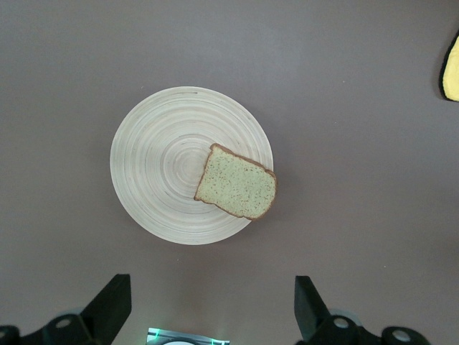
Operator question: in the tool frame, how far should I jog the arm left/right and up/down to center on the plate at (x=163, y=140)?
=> left: 11.9 centimetres and up: 9.6 centimetres
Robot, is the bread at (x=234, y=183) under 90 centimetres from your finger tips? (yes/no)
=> yes
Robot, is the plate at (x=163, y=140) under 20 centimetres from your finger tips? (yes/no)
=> no
